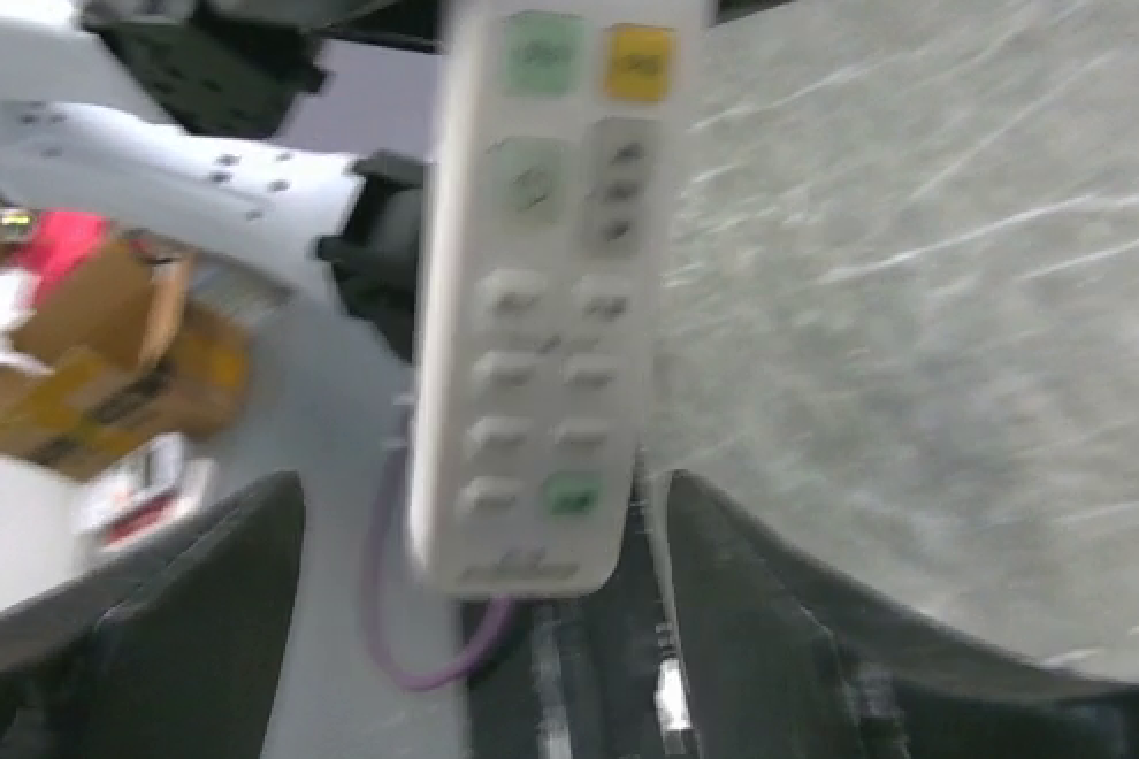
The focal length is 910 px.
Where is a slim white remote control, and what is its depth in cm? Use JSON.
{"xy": [576, 28], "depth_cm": 13.0}
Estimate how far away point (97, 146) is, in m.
0.418
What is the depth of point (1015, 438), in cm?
33.2
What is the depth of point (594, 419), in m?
0.152
